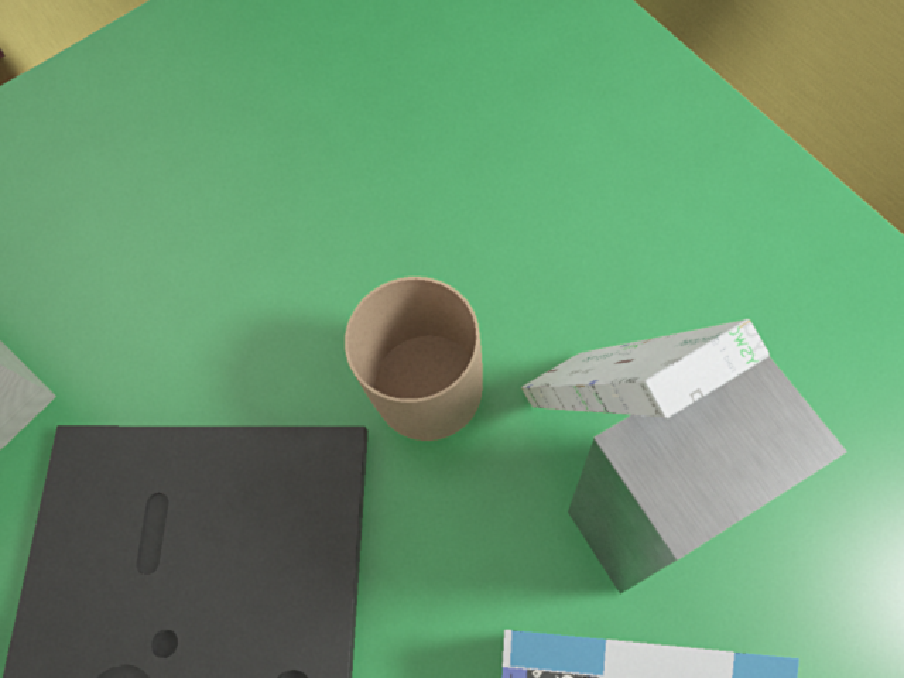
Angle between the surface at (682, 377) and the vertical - 69 degrees
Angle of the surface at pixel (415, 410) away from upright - 0 degrees
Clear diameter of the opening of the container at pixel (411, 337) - 7 centimetres
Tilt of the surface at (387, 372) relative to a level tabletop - 1 degree
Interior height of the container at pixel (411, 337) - 9 centimetres
